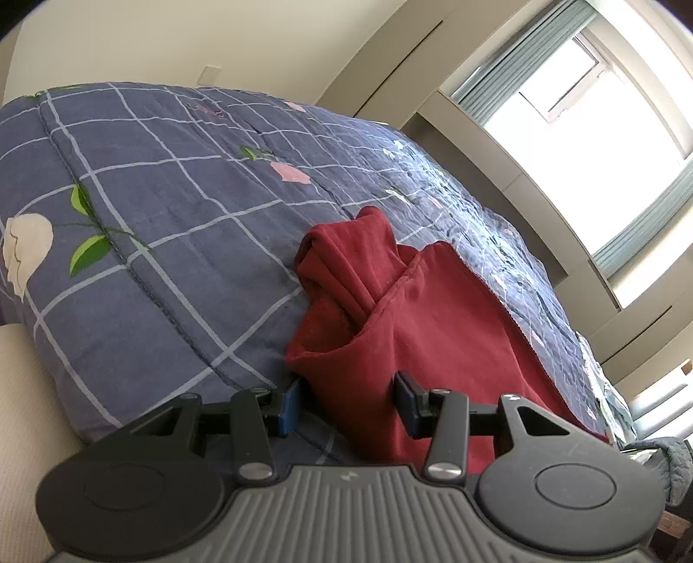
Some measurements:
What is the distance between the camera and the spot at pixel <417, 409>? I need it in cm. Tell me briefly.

Estimated at 11.6 cm.

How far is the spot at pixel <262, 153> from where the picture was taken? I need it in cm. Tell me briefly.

Looks like 29.6 cm.

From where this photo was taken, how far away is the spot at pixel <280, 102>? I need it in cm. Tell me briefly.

It's 44.0 cm away.

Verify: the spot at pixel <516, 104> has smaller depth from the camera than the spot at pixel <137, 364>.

no

